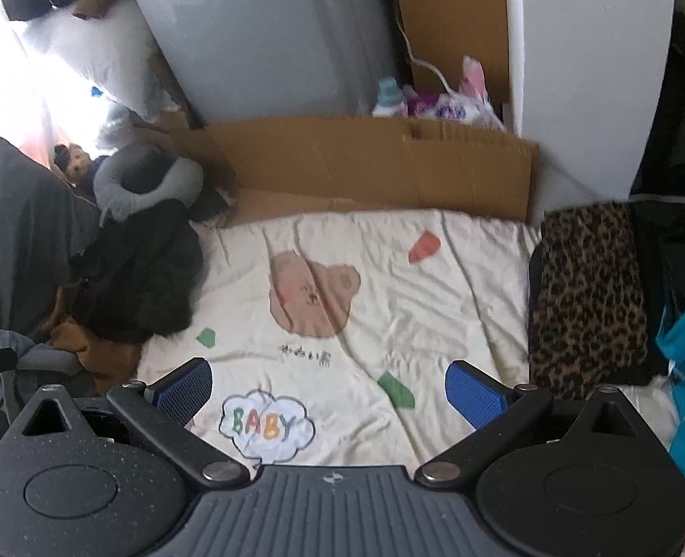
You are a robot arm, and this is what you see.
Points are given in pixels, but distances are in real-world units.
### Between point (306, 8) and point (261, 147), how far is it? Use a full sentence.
The segment joining point (261, 147) and point (306, 8) has a length of 373 mm.

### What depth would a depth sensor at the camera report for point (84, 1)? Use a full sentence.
Seen from the camera, point (84, 1) lies at a depth of 525 mm.

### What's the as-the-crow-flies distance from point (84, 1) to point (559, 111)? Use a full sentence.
The real-world distance between point (84, 1) and point (559, 111) is approximately 1024 mm.

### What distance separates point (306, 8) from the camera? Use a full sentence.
Measured from the camera, point (306, 8) is 552 mm away.

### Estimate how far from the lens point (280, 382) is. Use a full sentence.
The range from the camera to point (280, 382) is 645 mm.

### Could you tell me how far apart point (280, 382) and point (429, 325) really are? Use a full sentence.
The segment joining point (280, 382) and point (429, 325) has a length of 281 mm.

